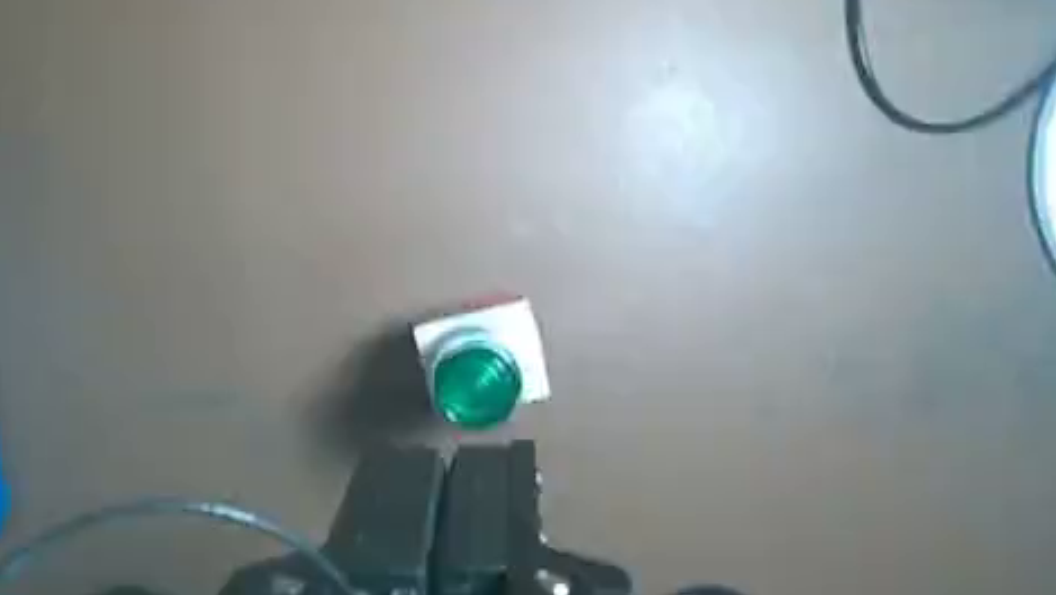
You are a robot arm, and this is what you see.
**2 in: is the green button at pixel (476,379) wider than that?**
No.

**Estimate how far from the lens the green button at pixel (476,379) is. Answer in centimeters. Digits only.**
23.7

